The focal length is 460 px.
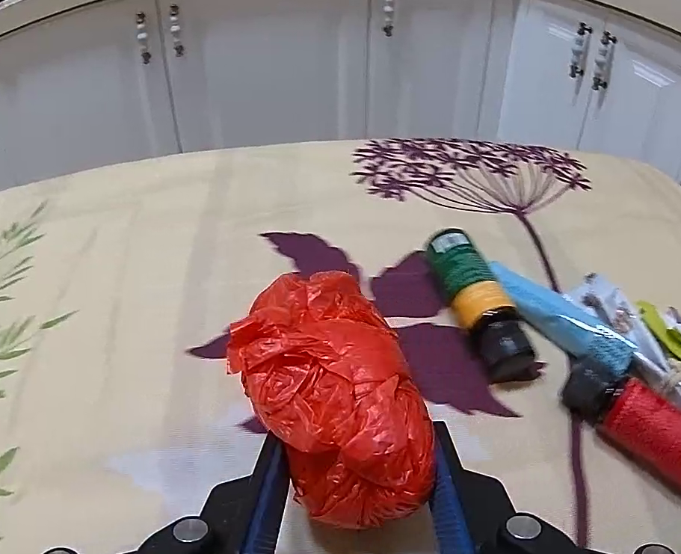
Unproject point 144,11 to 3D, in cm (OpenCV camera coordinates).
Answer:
(-40.0, -55.5, 76.6)

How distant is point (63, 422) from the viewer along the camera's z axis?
0.15 metres

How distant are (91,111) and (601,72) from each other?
40.73 inches

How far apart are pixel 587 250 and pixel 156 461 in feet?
0.75

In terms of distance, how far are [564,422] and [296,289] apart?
107mm

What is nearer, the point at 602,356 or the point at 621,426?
the point at 621,426

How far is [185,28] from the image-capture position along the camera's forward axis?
2.674 feet

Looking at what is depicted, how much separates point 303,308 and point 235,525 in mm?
65

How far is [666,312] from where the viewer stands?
0.18 meters

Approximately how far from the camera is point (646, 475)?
0.13 metres

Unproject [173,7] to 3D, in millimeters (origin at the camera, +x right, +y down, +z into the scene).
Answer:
(-339, -560, 777)

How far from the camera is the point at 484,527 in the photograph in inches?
2.96

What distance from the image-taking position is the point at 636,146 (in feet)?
2.14

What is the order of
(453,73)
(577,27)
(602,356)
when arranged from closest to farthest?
(602,356), (577,27), (453,73)

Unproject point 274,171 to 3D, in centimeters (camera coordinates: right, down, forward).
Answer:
(-4.2, -6.8, 28.7)

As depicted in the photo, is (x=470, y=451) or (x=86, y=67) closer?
(x=470, y=451)

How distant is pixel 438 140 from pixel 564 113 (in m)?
0.69

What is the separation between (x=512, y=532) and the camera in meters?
0.07

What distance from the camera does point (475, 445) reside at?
14.2 cm

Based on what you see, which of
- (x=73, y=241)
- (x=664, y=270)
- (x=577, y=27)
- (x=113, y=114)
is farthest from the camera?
(x=113, y=114)

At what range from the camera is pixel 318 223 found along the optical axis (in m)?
0.24

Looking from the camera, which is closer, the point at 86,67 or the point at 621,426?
the point at 621,426

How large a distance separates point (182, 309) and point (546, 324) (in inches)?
6.14
